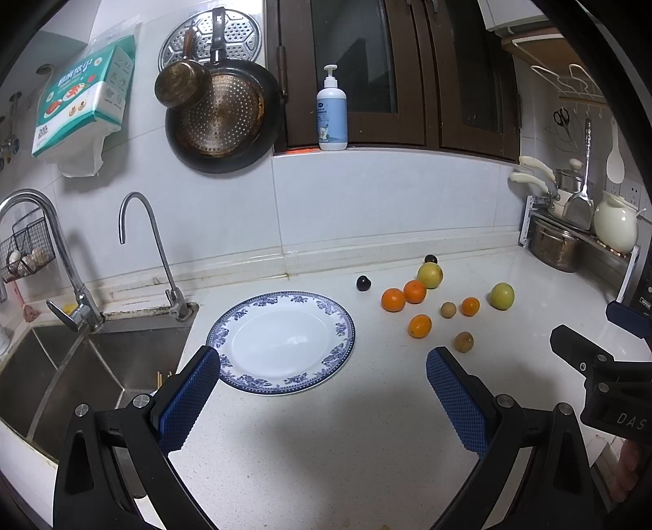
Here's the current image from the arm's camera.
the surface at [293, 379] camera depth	28 centimeters
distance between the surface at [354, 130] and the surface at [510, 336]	51 centimeters
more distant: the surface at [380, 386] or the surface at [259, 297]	the surface at [259, 297]
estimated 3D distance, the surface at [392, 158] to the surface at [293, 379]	45 centimeters
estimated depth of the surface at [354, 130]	49 centimeters
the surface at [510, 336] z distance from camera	31 centimeters
